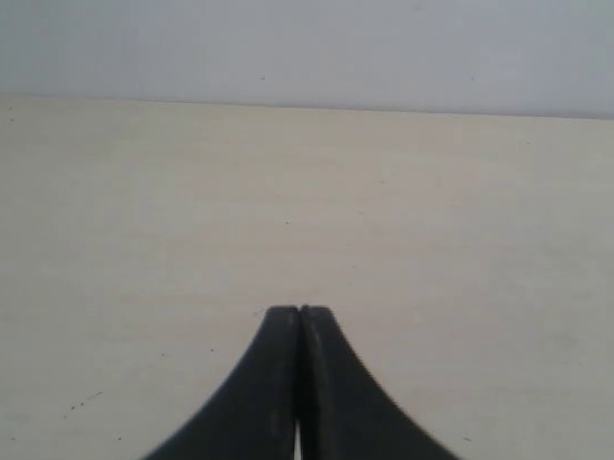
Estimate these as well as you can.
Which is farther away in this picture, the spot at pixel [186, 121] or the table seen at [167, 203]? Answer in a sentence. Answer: Of the spot at pixel [186, 121] and the table seen at [167, 203], the one with the larger depth is the spot at pixel [186, 121].
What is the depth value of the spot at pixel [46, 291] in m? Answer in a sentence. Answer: Looking through the camera, the spot at pixel [46, 291] is about 0.39 meters away.
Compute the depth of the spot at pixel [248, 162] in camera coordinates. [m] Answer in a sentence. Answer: In this image, the depth of the spot at pixel [248, 162] is roughly 0.55 meters.
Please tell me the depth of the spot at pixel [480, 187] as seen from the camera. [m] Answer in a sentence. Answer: The z-distance from the camera to the spot at pixel [480, 187] is 0.53 meters.
